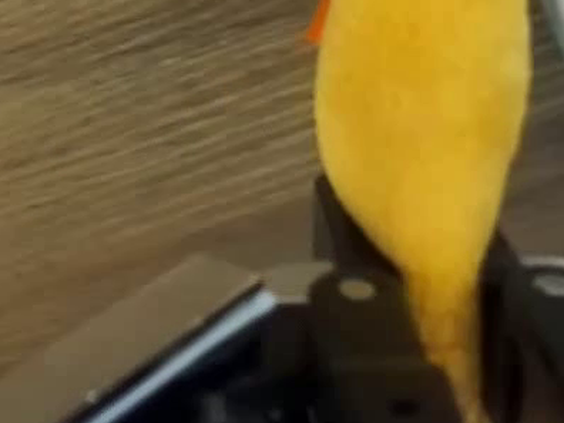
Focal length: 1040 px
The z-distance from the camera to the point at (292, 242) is 27.8 centimetres.
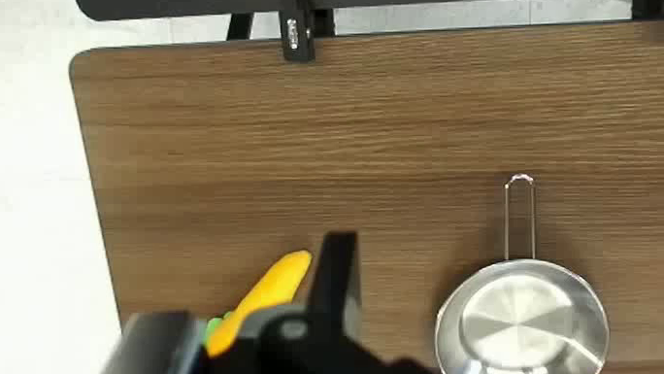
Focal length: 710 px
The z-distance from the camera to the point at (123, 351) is 11.1 centimetres.
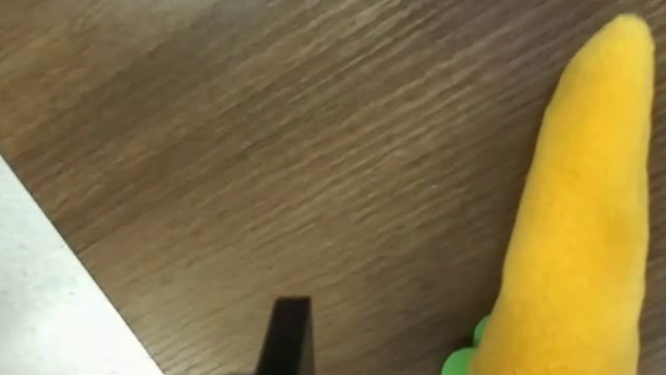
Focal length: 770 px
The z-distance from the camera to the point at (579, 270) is 17.6 centimetres.
